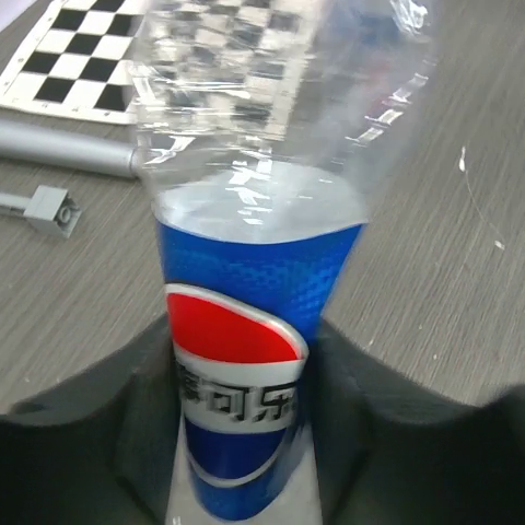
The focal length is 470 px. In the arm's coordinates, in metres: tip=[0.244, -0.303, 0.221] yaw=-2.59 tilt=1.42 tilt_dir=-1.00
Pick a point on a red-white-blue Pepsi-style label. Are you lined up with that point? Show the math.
Red-white-blue Pepsi-style label: pixel (247, 328)
Where the gripper would land if lowered straight down: (241, 321)
Error right in the picture: about 0.008 m
Error up in the picture: about -0.024 m
Picture right, in the arm's axes = (cos(yaw), sin(yaw)) = (cos(-2.59), sin(-2.59)) = (-0.852, -0.524)
Picture up, in the arm's axes = (-sin(yaw), cos(yaw)) = (0.524, -0.852)
Move = error right * picture right + error up * picture up = 0.008 * (-0.852, -0.524) + (-0.024) * (0.524, -0.852) = (-0.019, 0.016) m
New position = tip + move = (0.244, -0.303) + (-0.019, 0.016) = (0.225, -0.287) m
Distance to move = sqrt((-0.019)^2 + 0.016^2) = 0.025 m
Lined up (within 0.02 m)? 0.025 >= 0.02, so no
